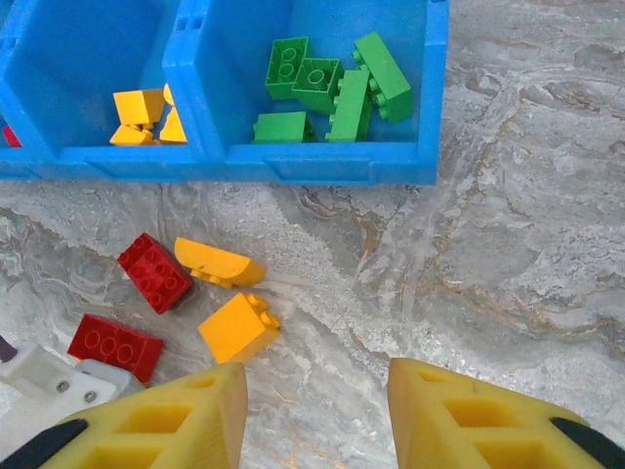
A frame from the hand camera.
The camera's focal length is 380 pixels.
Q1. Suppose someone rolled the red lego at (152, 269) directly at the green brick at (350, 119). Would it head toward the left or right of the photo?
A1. right

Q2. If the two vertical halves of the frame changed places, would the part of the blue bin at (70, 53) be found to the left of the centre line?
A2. no

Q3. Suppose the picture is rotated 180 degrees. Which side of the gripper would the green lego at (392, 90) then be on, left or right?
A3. left

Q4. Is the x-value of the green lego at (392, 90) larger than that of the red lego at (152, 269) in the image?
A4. yes

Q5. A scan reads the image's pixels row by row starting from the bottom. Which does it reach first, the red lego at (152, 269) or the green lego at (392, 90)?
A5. the red lego

